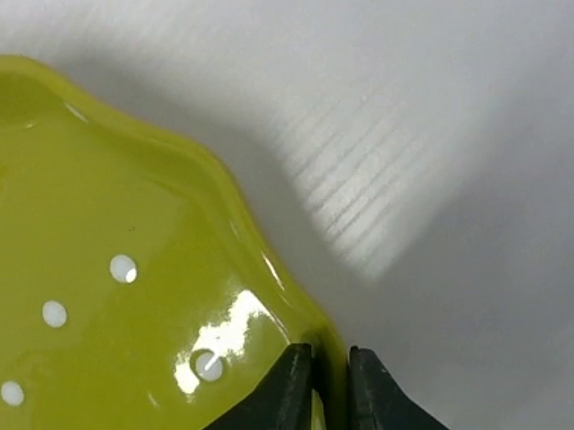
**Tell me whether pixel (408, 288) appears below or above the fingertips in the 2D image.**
Above.

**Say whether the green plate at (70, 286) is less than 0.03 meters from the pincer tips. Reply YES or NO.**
NO.

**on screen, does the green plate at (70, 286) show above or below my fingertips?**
Above.

